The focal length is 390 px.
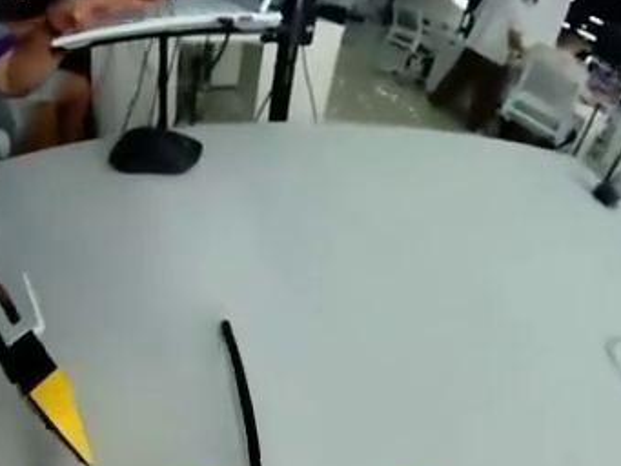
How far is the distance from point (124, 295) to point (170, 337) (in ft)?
0.168

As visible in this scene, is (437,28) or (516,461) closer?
(516,461)

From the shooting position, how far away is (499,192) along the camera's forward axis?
0.504 meters

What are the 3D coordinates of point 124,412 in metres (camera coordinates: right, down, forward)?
(-0.104, 0.097, 0.180)

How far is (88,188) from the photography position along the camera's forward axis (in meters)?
0.339

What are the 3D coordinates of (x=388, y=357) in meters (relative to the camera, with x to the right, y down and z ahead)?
(0.054, 0.083, 0.246)

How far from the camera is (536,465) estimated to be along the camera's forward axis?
0.631 ft

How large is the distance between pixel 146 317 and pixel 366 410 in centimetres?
15.4

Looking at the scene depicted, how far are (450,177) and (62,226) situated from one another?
45.9 centimetres

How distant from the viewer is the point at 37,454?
0.144m

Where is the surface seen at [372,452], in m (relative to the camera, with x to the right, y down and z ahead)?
(0.036, 0.122, 0.190)

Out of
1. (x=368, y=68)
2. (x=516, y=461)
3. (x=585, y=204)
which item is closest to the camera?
(x=516, y=461)

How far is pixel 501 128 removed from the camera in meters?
2.844

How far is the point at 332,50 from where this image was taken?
1761 millimetres

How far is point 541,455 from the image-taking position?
19.8 centimetres

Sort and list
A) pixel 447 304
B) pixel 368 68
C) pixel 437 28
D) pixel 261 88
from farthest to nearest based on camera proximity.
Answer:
pixel 368 68 → pixel 437 28 → pixel 261 88 → pixel 447 304

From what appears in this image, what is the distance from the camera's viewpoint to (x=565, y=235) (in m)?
0.460

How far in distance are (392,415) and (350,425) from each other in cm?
2.8

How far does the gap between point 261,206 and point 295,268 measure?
0.085 meters

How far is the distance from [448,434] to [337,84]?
137.49 inches

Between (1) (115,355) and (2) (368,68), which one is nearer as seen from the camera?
(1) (115,355)

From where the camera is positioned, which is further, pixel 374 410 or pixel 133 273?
pixel 133 273

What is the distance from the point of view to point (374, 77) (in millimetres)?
3886
